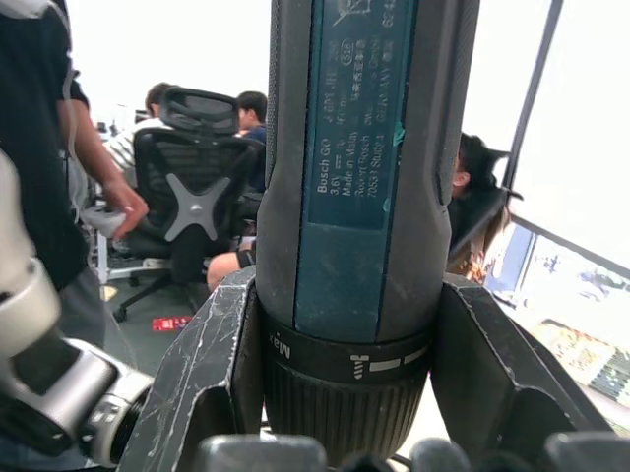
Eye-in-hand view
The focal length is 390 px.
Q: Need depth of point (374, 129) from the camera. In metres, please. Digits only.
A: 0.061
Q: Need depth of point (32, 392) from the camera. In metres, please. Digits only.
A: 0.236
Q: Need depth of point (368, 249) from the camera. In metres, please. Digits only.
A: 0.065
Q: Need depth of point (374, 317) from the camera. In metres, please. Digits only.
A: 0.068
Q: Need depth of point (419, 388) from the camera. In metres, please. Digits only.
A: 0.083
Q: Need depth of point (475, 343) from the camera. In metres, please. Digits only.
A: 0.066
